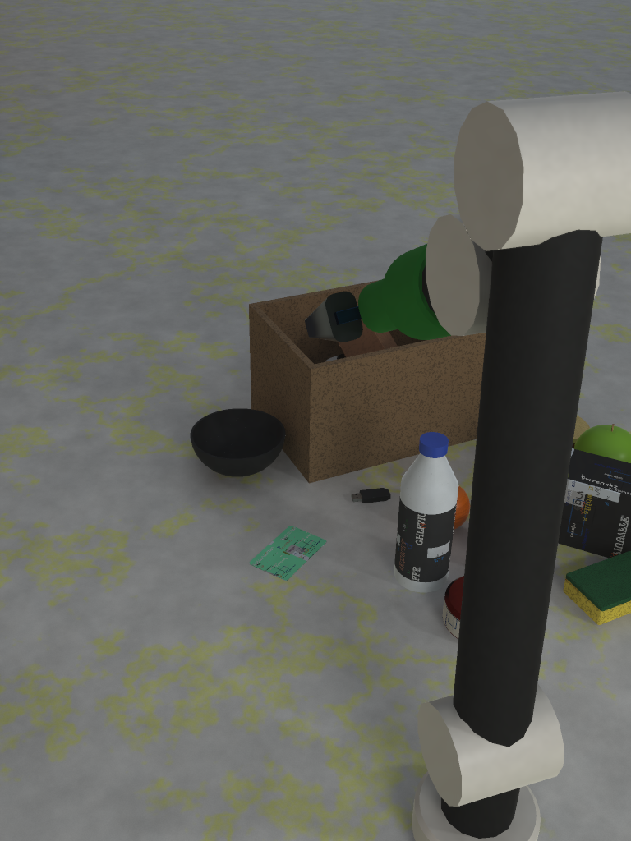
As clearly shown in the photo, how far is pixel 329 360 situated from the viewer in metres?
1.350

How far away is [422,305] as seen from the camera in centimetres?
68.8

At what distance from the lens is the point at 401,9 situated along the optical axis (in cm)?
444.8

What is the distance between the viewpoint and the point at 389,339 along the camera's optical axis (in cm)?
129.0

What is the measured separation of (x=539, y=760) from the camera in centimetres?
71.8

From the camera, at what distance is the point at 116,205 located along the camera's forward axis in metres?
2.115

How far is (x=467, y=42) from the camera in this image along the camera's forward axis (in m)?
3.791

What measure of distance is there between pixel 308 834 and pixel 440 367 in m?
0.624

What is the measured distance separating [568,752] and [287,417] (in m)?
0.557

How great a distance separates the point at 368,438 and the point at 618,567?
0.353 metres

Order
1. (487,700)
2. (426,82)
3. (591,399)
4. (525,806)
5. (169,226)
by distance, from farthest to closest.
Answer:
(426,82), (169,226), (591,399), (525,806), (487,700)

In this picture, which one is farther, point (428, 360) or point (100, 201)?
point (100, 201)

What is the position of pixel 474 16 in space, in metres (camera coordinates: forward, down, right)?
(4.305, -1.834, 0.722)

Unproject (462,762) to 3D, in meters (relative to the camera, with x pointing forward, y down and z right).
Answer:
(0.699, 0.252, 0.109)

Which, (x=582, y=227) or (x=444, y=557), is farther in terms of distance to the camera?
(x=444, y=557)

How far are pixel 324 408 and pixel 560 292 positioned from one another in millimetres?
663

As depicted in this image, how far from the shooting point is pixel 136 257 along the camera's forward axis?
1.865 metres
